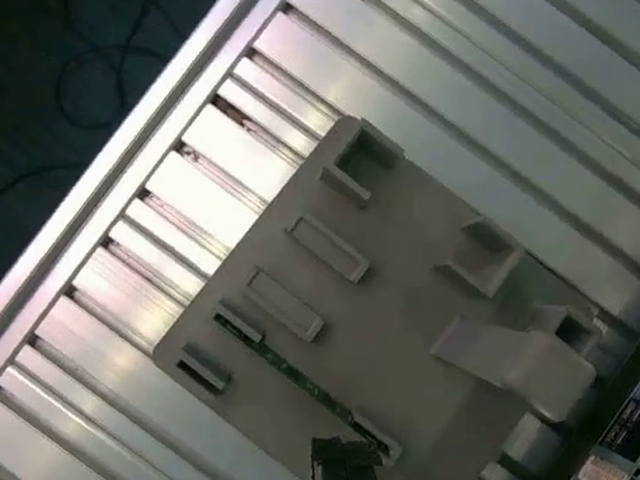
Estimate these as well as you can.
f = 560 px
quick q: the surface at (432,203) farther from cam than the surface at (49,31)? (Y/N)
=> N.
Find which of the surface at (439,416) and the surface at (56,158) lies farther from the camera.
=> surface at (56,158)
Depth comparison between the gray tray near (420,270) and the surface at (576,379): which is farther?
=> gray tray near (420,270)
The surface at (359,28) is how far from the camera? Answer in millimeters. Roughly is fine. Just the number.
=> 380
